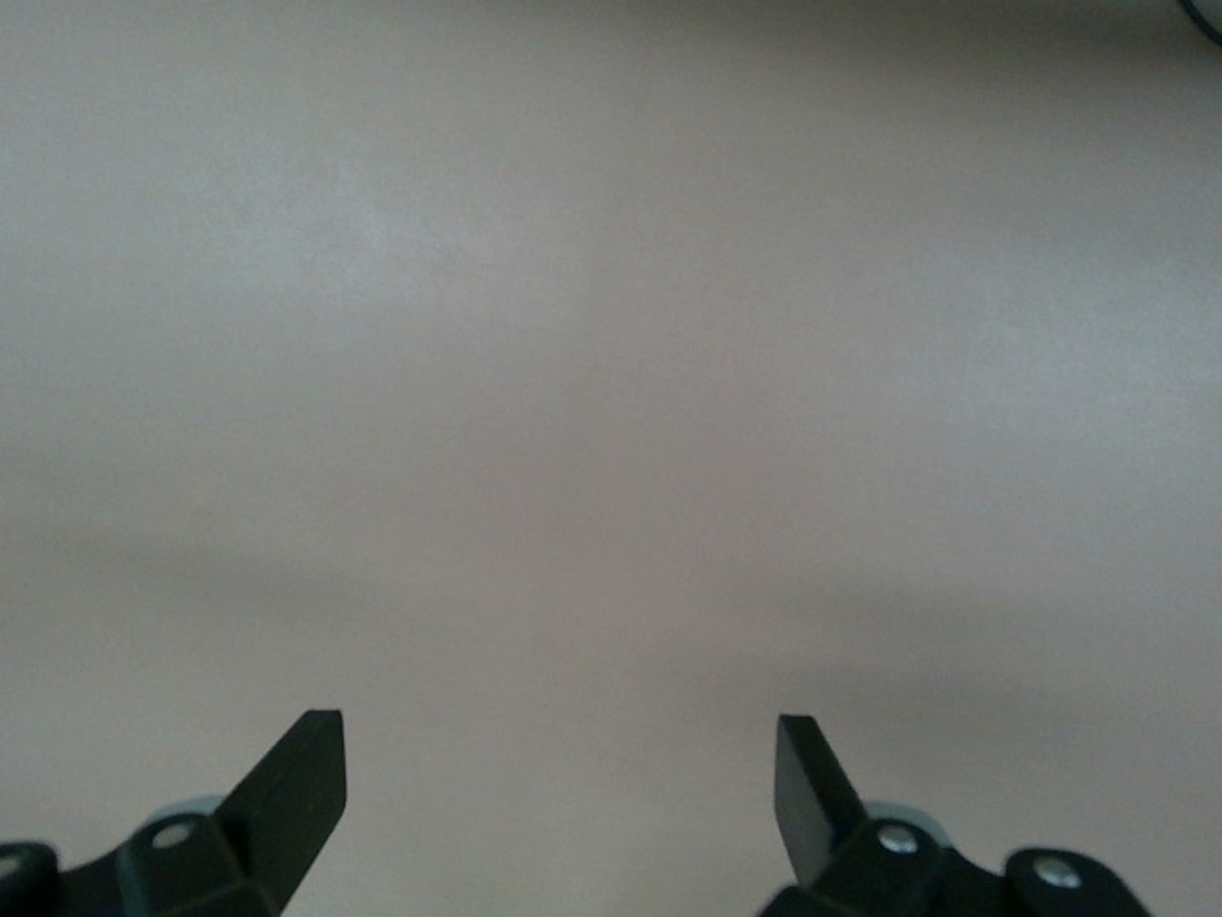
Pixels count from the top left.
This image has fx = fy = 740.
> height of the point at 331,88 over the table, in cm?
Its height is 0.0 centimeters.
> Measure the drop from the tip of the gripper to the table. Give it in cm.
The drop is 41.2 centimeters.
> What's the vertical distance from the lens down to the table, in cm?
The camera is at 56.7 centimeters.
